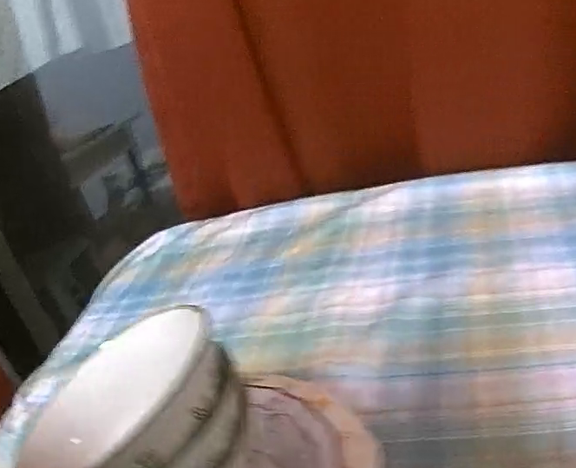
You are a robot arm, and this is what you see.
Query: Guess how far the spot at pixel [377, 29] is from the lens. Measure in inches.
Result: 22.3 inches
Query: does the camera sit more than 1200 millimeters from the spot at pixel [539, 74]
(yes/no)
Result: No
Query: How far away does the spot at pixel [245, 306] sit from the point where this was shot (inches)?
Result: 20.0 inches
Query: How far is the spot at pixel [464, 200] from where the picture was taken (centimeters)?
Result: 57.2 centimeters
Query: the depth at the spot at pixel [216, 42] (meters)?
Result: 0.608 meters
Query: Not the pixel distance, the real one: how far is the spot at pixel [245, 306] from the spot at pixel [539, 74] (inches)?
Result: 16.1 inches
